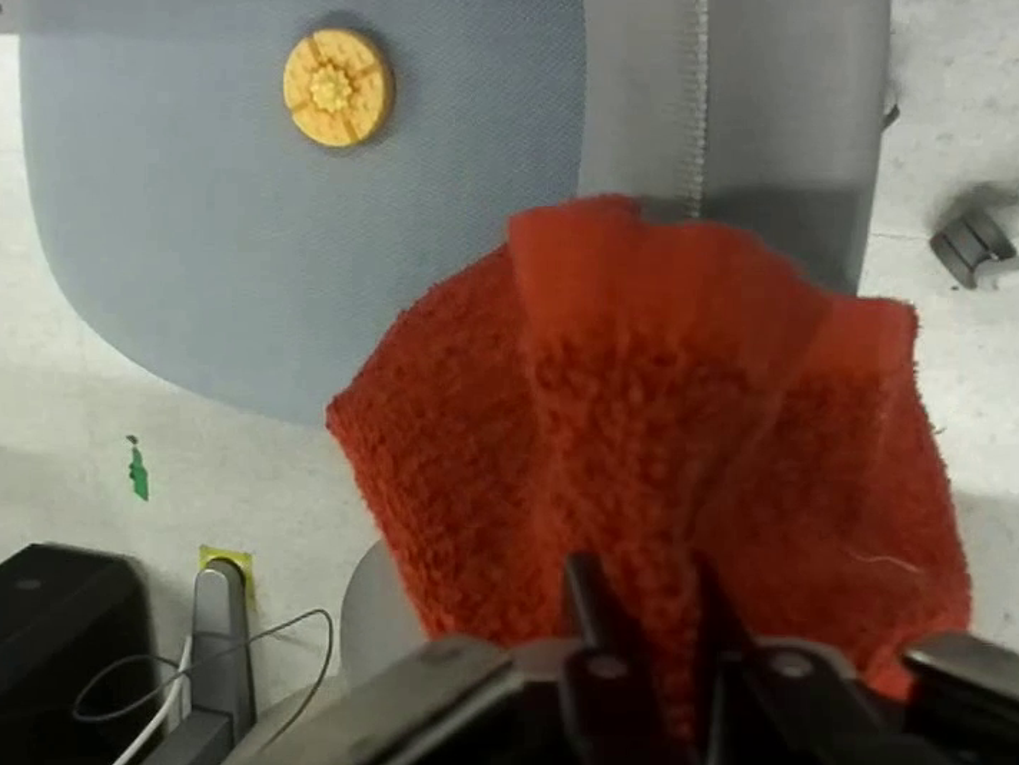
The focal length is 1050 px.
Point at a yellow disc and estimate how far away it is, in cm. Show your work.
Pixel: (335, 73)
Endpoints: (284, 88), (391, 88)
Apparent size = 391 - 284 = 107 px
True size ~ 7.2 cm
Depth = focal length * true size / apparent size = 1050 * 7.2 / 107 = 70.7 cm
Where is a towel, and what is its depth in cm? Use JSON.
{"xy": [667, 460], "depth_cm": 16.3}
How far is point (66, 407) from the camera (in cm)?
144.5
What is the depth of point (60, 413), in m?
1.449
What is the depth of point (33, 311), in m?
1.394
